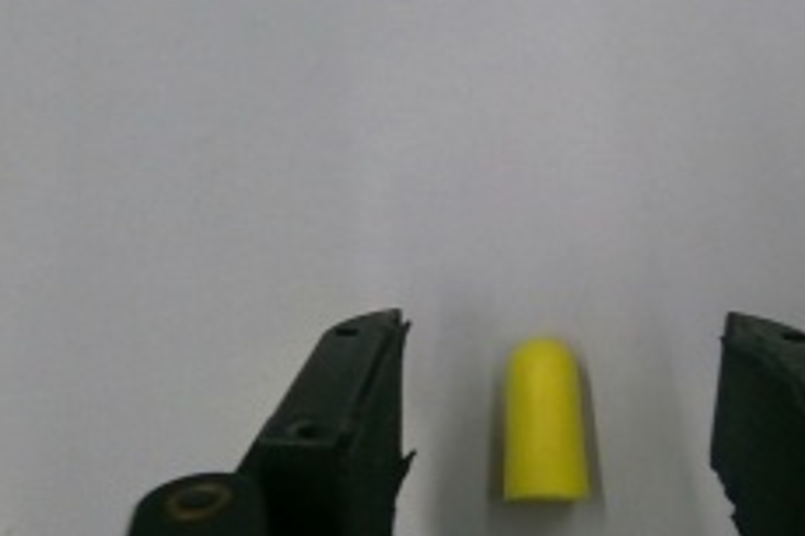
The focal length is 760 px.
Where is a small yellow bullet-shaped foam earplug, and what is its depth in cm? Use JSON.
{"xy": [544, 418], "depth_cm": 11.4}
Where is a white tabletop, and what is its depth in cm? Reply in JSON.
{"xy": [446, 103], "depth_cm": 13.5}
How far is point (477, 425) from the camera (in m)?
0.123
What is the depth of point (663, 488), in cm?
12.0
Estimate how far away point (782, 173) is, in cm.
12.9
